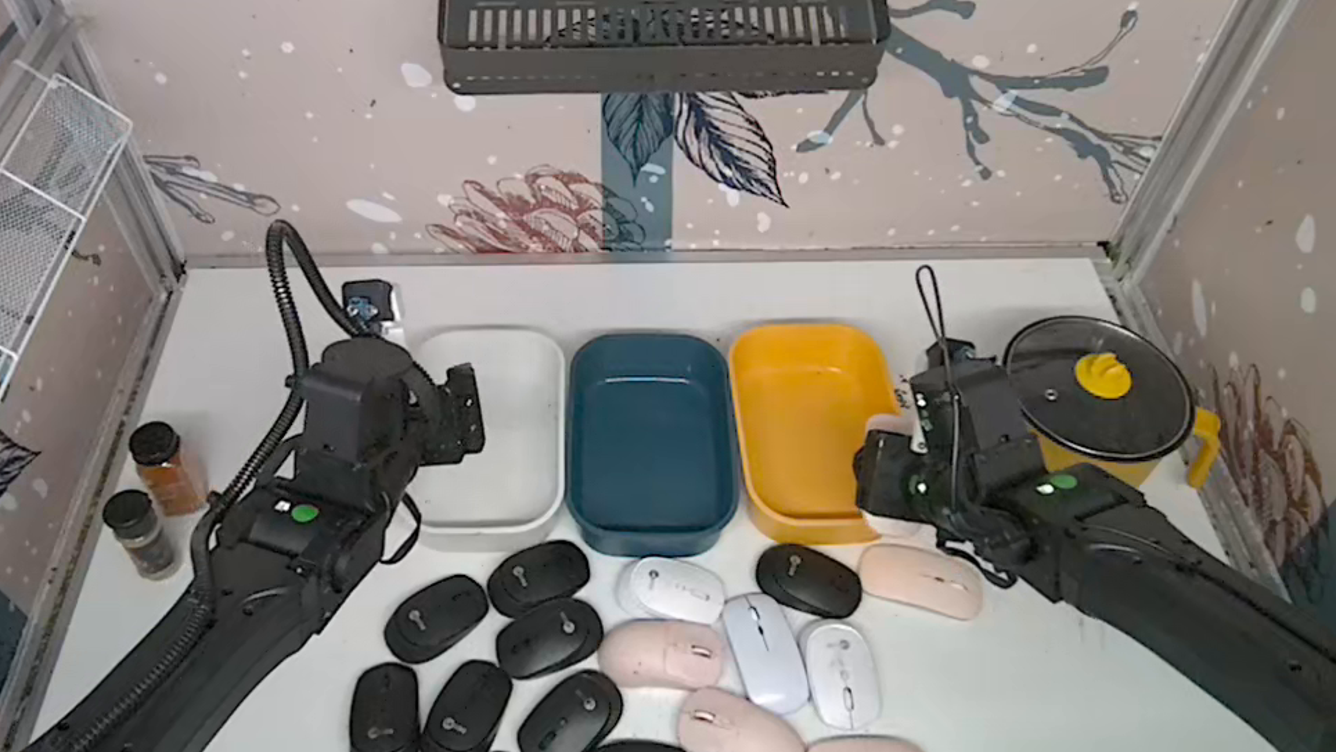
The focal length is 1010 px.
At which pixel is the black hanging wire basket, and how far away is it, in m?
(618, 18), 1.065 m
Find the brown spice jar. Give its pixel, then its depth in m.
(172, 485), 0.968 m
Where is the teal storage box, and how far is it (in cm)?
(651, 421), 107.6 cm
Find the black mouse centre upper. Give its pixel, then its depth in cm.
(553, 636), 89.6 cm
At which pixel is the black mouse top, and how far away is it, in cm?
(539, 575), 94.0 cm
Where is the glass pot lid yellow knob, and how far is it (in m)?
(1104, 388), 0.925 m
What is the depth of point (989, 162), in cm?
118.8
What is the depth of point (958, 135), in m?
1.158
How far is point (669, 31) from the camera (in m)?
1.068
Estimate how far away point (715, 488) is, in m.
1.017
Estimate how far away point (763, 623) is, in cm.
90.7
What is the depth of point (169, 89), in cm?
109.1
